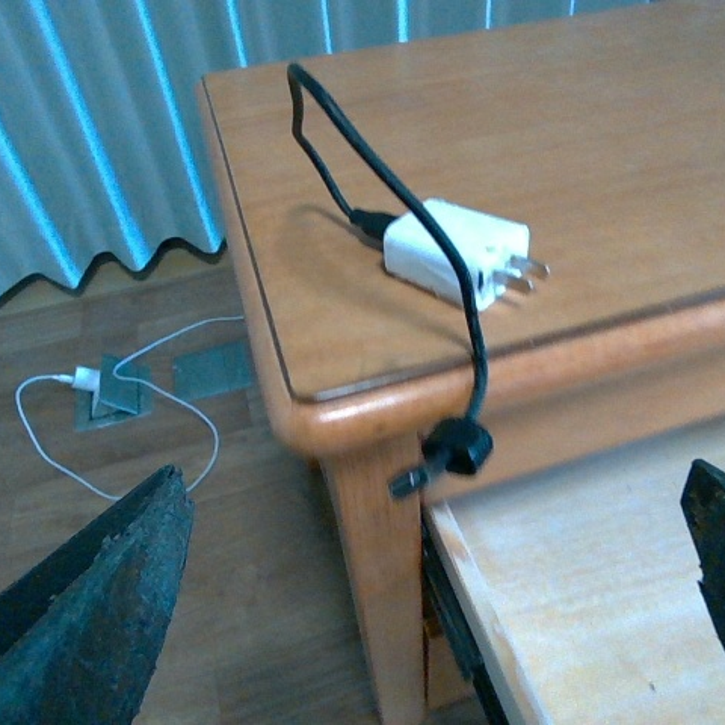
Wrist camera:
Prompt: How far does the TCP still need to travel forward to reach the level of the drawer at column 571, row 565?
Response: 18.0 cm.

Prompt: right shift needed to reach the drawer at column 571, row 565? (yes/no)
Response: Yes.

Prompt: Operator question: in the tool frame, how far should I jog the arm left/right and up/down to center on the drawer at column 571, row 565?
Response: 11.5 cm right, 22.1 cm down.

